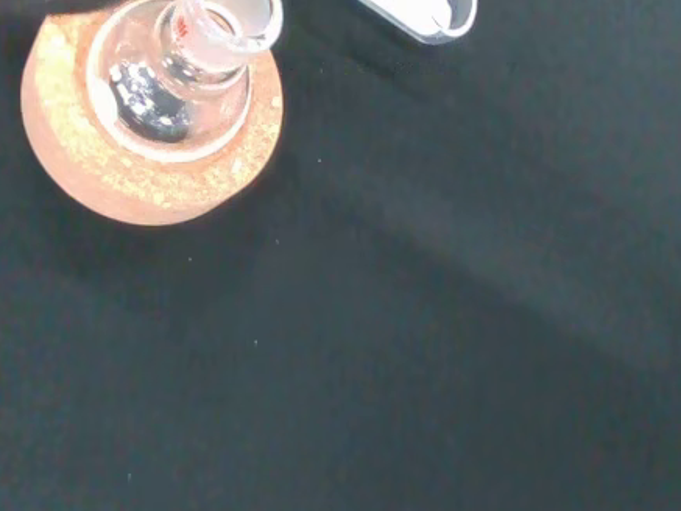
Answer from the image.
Question: At what distance from the camera does the spot at (538, 25) appear (centimetres)?
Answer: 40.8 cm

Question: I need the actual distance from the spot at (232, 155) to the spot at (538, 25), not the on-screen one. Give it in centimetres.
Answer: 16.9 cm

Question: Identify the one closer to the camera: the spot at (365, 119) or the spot at (22, 455).
Answer: The spot at (22, 455)

Question: At what distance from the camera does the spot at (74, 164) appear (centimetres)?
Answer: 29.0 cm

